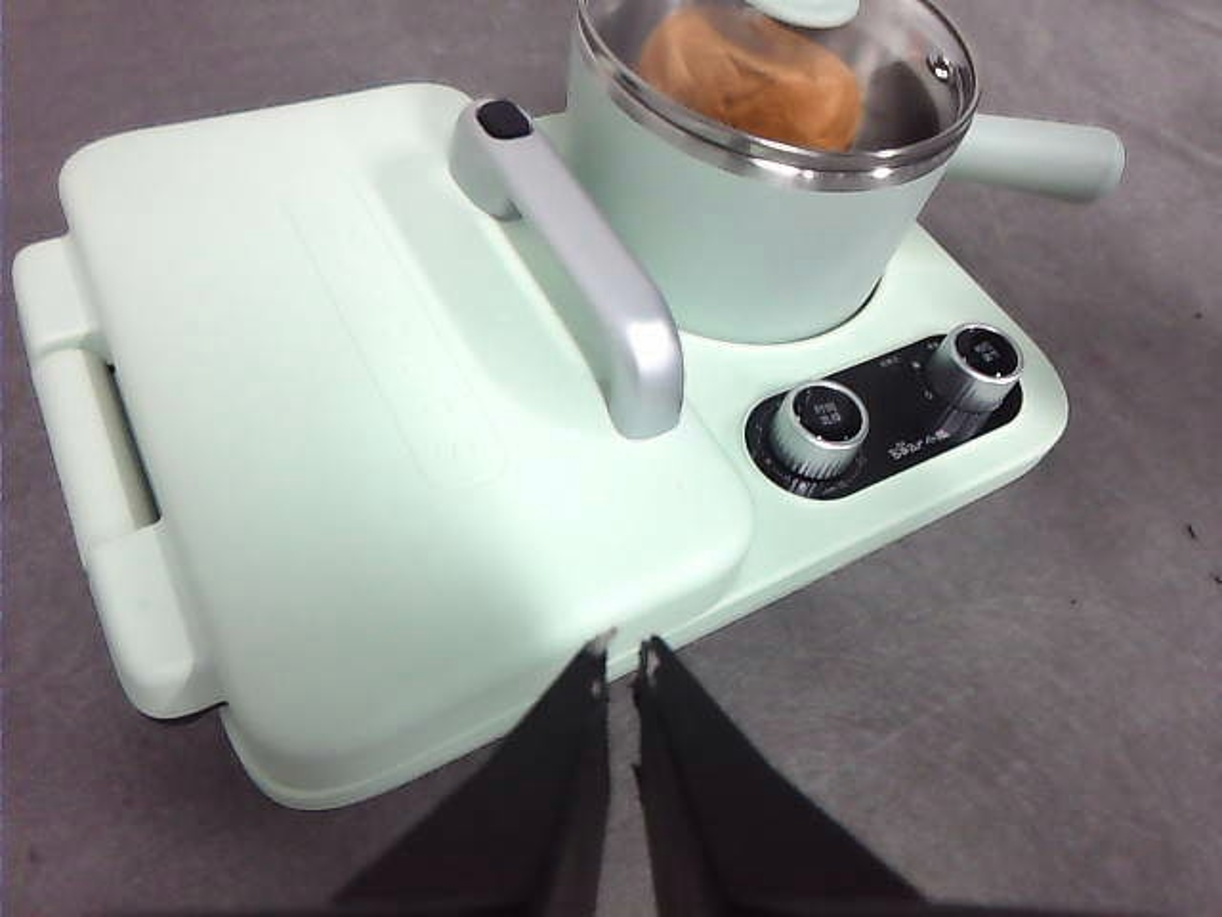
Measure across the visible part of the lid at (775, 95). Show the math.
Actual size ≈ 13.6 cm
Endpoints: (613, 95), (976, 95)
Size in pixels = 976 − 613 = 363 px
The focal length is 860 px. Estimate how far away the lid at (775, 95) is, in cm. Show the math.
Depth = focal length × actual size ÷ size in pixels = 860 × 13.6 ÷ 363 = 32.2 cm
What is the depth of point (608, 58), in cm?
30.2
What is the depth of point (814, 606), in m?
0.365
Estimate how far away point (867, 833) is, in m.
0.317
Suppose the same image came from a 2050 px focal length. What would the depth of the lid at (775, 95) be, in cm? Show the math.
Depth = focal length × actual size ÷ size in pixels = 2050 × 13.6 ÷ 363 = 76.8 cm
